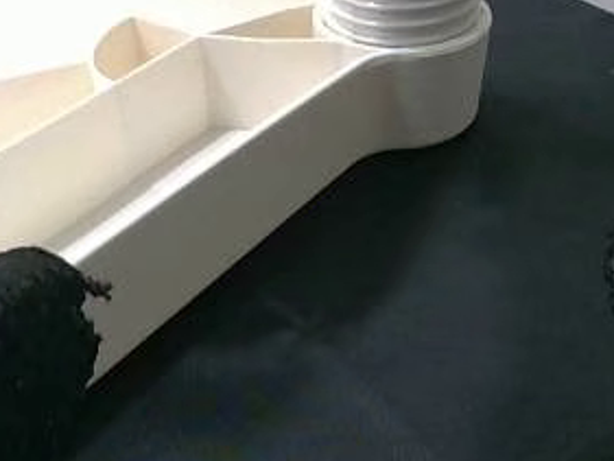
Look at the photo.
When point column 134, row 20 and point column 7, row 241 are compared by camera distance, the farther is point column 134, row 20.
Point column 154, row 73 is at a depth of 25.0 centimetres.
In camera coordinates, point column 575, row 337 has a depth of 20.9 centimetres.
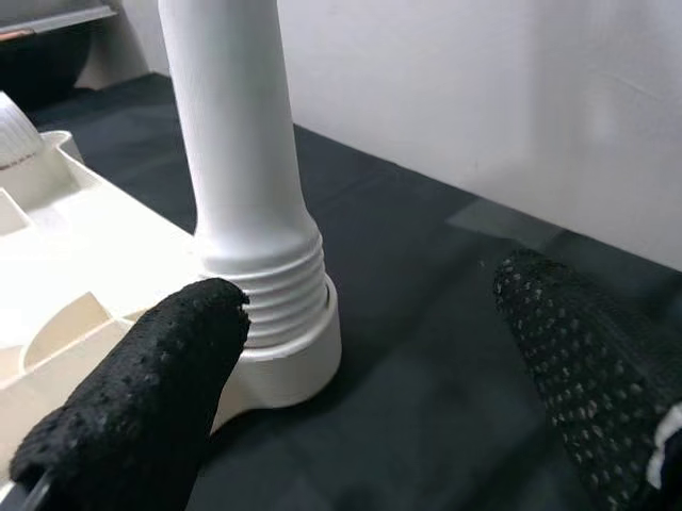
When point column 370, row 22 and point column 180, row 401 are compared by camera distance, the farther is point column 370, row 22.
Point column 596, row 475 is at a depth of 6.8 centimetres.
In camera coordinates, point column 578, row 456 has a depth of 7.2 centimetres.
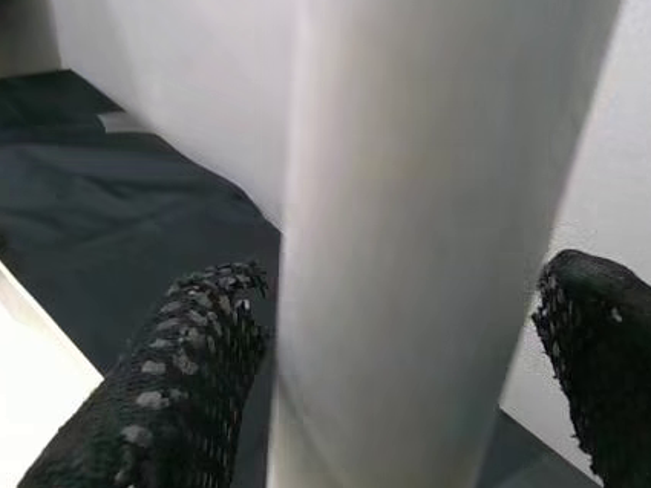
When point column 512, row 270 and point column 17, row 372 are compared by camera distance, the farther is point column 17, row 372.
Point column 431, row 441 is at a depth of 8.1 centimetres.
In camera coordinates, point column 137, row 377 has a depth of 6.6 centimetres.
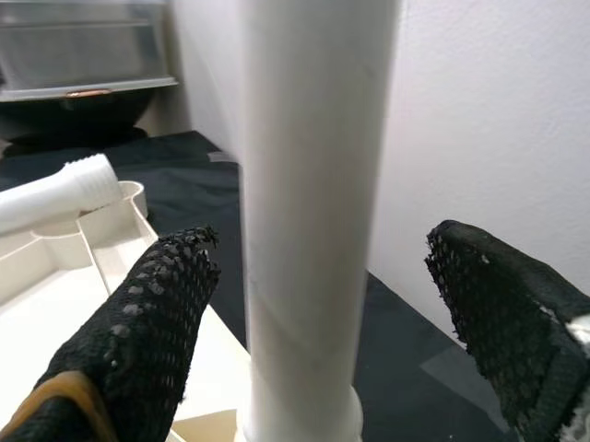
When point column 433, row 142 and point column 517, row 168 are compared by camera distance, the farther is point column 433, row 142.
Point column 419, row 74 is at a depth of 30.7 centimetres.
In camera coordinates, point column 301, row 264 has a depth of 7.9 centimetres.
